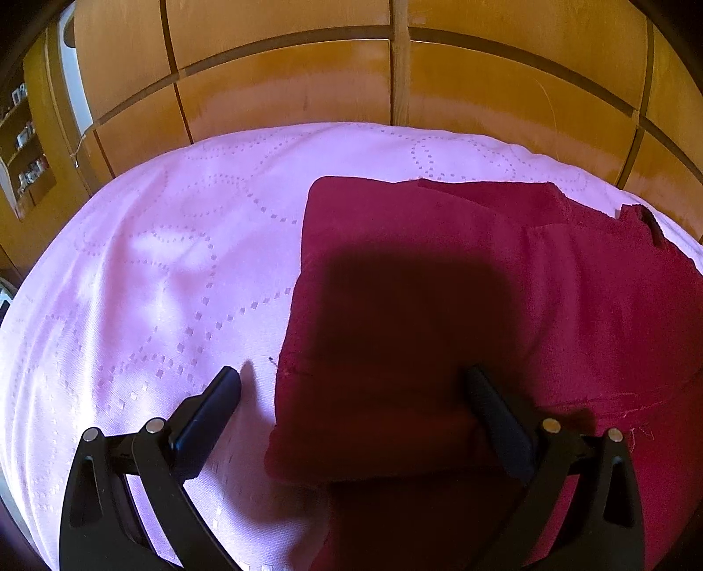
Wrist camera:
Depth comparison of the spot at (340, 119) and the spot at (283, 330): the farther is the spot at (340, 119).
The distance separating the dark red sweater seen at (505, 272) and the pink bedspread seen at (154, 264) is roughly 22cm.
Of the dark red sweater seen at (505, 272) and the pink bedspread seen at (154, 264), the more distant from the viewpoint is the pink bedspread.
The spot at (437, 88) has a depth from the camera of 27cm.
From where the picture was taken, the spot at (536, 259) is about 12cm away.
